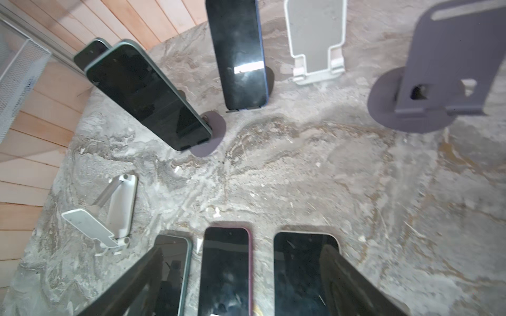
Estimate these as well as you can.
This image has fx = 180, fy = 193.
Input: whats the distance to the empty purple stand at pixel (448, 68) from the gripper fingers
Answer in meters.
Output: 0.21 m
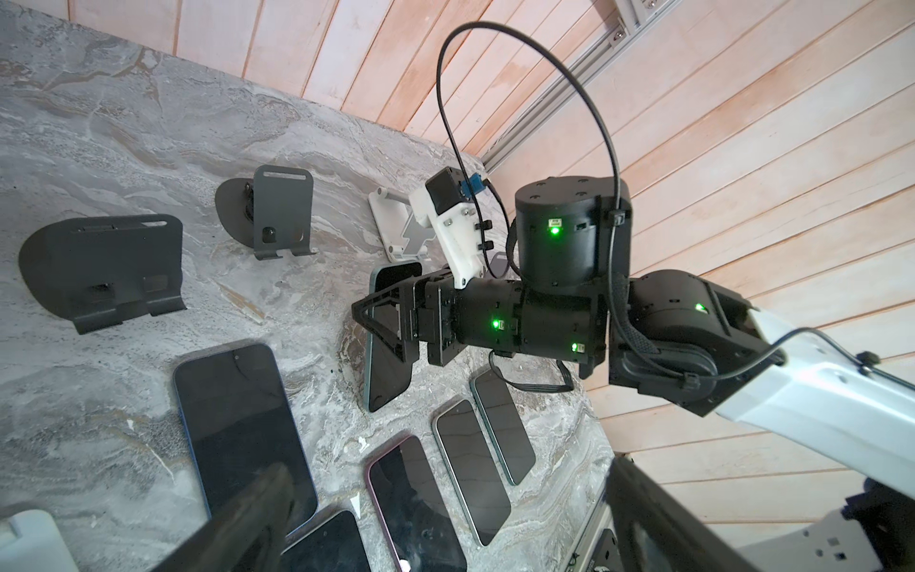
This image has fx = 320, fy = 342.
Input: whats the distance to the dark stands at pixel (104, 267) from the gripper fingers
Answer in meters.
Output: 0.24 m
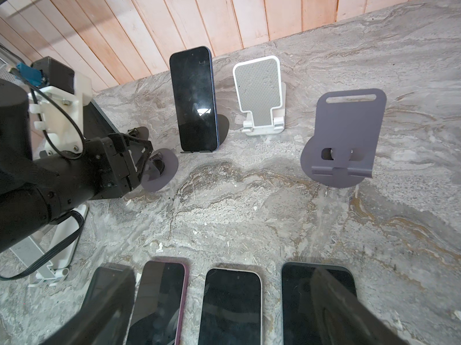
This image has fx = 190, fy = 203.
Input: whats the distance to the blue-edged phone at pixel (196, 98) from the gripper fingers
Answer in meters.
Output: 0.26 m
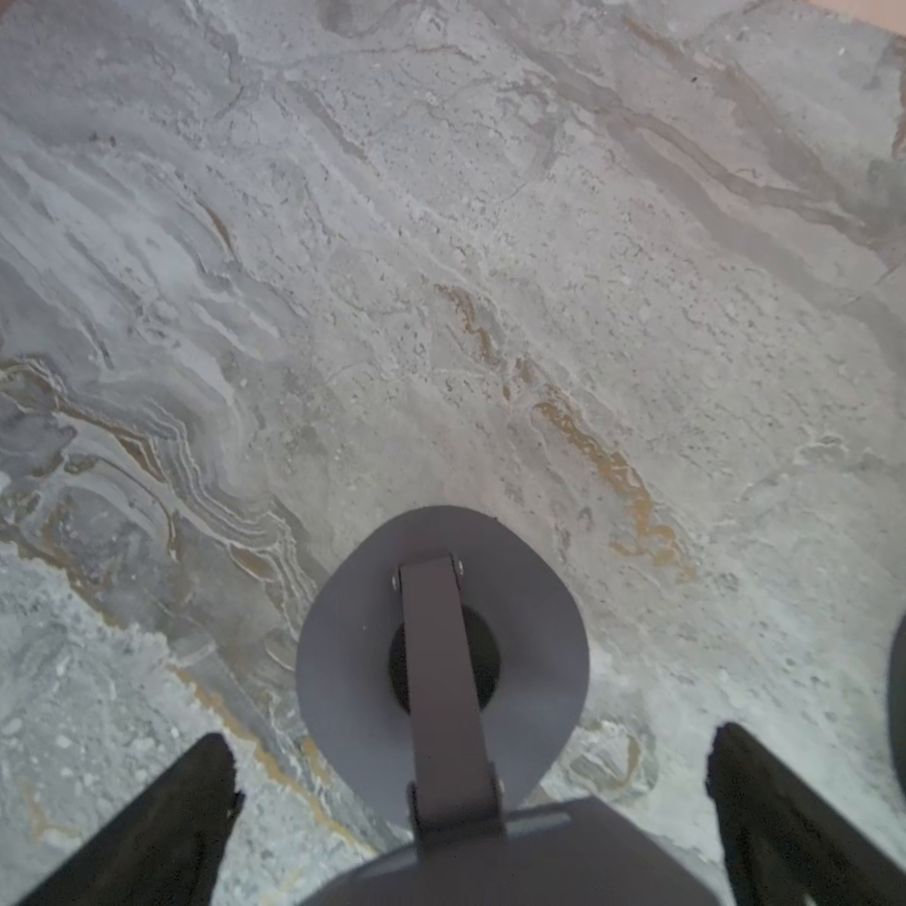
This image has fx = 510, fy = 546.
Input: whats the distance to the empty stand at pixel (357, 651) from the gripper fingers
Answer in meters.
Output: 0.07 m
